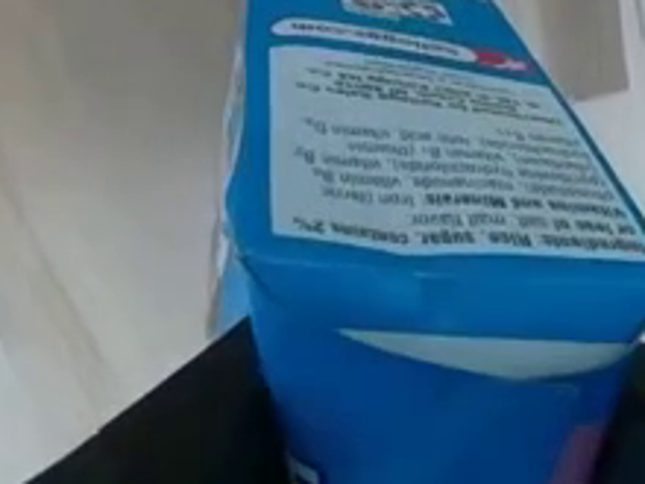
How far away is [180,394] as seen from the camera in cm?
8.3

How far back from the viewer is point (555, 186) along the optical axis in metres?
0.09

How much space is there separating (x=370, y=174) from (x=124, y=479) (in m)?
0.04

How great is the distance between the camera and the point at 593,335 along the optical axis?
3.24 inches

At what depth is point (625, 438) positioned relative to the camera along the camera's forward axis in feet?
0.28

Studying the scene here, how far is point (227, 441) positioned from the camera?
0.07m

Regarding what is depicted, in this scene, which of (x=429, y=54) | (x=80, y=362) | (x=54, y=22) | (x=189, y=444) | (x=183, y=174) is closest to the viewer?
(x=189, y=444)

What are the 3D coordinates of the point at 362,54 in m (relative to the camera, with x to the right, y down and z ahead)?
(0.005, -0.023, 0.116)

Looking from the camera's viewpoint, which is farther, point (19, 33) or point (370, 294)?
point (19, 33)

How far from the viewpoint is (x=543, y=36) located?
0.22 m

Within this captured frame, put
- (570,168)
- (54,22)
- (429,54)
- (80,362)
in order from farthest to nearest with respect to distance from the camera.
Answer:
1. (80,362)
2. (54,22)
3. (429,54)
4. (570,168)

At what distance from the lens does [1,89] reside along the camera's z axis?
0.23 m

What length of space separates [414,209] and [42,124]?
0.546 ft

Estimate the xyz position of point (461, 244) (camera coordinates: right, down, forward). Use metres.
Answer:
(0.012, 0.000, 0.083)

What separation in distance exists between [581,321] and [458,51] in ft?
0.17

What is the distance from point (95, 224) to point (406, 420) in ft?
0.58

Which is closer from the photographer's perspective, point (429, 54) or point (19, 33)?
point (429, 54)

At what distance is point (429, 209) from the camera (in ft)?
0.28

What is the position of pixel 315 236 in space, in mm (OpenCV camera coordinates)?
(-1, -1, 81)

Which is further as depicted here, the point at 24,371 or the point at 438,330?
the point at 24,371

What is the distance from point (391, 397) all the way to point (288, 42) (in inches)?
2.05

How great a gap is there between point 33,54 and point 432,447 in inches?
6.73

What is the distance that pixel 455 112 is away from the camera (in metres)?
0.11
